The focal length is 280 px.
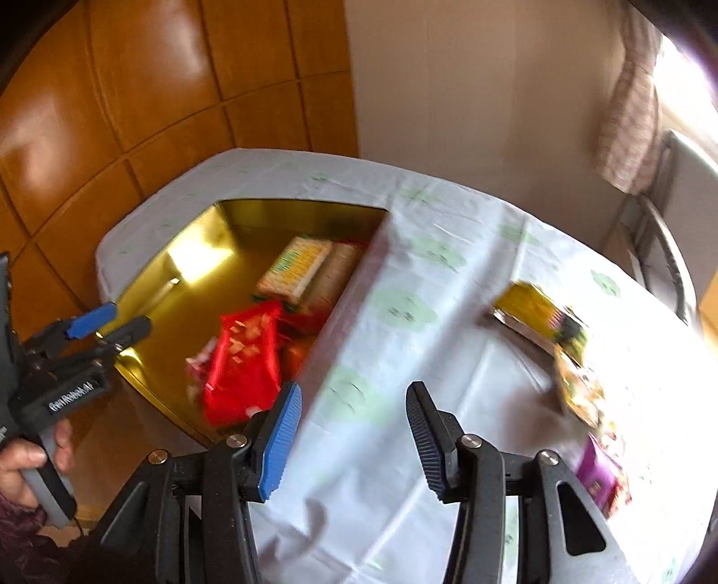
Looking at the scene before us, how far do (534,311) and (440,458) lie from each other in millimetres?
213

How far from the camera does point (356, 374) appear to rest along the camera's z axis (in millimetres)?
228

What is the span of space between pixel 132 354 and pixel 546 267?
539 millimetres

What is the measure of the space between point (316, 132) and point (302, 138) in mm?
97

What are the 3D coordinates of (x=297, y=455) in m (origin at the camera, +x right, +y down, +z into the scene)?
(-0.043, 0.110, 0.190)

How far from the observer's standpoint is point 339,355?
24.0 centimetres

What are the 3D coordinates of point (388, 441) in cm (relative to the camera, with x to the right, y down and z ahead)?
(2.7, 9.8, 19.3)

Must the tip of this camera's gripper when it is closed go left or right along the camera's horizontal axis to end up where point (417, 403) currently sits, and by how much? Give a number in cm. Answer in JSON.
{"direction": "right", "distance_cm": 2.3}

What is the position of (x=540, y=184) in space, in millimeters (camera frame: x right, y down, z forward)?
(848, -578, 931)

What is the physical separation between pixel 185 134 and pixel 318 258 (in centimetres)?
80.6

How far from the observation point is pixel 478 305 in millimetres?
263

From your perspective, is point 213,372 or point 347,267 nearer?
point 213,372

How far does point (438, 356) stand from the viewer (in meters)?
0.233

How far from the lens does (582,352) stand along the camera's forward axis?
0.190 meters

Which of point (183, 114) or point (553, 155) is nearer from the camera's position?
point (183, 114)

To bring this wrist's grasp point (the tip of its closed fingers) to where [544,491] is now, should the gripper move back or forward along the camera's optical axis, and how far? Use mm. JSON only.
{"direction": "back", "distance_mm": 80}

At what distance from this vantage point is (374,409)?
209mm

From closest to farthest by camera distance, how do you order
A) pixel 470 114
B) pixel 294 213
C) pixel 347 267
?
1. pixel 347 267
2. pixel 294 213
3. pixel 470 114

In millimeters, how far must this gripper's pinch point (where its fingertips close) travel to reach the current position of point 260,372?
81

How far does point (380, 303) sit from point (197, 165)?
0.792 meters

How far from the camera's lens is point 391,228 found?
1.125 feet

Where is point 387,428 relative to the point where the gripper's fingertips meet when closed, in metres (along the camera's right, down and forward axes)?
(0.025, 0.052, 0.069)

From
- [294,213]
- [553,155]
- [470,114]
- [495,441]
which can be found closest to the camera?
[495,441]

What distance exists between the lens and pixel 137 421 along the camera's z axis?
0.698ft

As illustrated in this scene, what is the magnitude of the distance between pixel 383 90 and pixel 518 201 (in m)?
0.864

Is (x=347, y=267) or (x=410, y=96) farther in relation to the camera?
(x=410, y=96)

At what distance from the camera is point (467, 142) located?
1.027 metres
